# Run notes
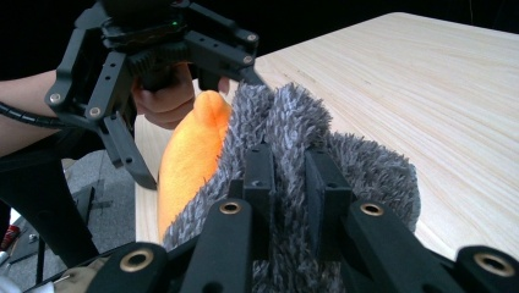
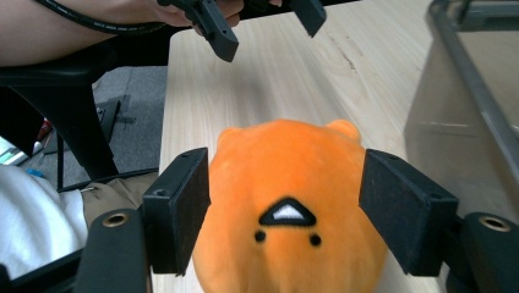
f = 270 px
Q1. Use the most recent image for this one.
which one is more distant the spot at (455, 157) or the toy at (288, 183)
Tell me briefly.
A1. The spot at (455, 157) is further.

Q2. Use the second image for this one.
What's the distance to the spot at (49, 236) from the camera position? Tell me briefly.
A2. About 11.4 inches from the camera.

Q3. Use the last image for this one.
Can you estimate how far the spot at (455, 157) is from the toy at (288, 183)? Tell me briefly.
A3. approx 4.7 inches

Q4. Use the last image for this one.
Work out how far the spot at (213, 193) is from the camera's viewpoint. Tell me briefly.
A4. Somewhere near 6.3 inches.

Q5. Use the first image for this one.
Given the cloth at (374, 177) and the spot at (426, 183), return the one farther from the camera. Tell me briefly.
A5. Farther: the spot at (426, 183)

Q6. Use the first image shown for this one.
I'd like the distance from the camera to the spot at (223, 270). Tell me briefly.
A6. Close to 1.9 inches.

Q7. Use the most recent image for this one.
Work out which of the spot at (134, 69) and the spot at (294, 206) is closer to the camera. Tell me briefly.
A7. It's the spot at (294, 206).

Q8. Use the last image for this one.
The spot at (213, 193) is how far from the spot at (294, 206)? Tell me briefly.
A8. I get 2.1 inches.

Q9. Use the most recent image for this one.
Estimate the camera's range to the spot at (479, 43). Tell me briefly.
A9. It's 9.0 inches away.

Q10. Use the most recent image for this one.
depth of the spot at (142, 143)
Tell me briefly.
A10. Looks like 48.4 inches.

